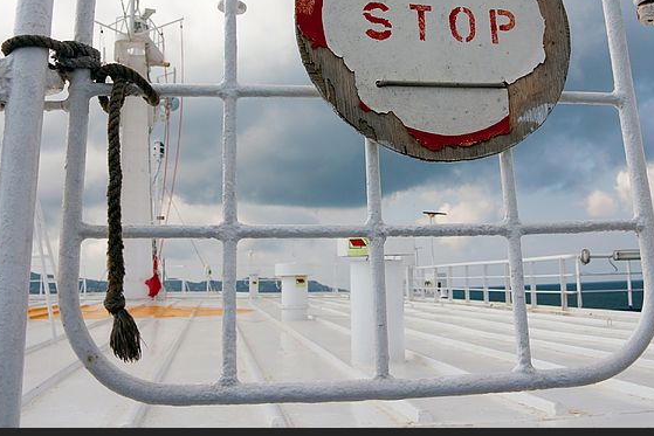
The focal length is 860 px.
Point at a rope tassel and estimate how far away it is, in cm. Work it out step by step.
Position in the image: (112, 110)
Edges: (84, 45), (133, 360)
Size in the image = √((133 − 84)² + (360 − 45)²) = 319 px
Real size ≈ 42.3 cm
Depth = focal length × real size ÷ size in the image = 860 × 42.3 ÷ 319 = 114.0 cm
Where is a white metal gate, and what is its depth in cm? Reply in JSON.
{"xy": [373, 170], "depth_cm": 122.0}
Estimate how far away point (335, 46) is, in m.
1.226
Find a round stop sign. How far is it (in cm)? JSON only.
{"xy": [433, 30], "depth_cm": 125.5}
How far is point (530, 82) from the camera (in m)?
1.276
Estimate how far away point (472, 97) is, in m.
1.251
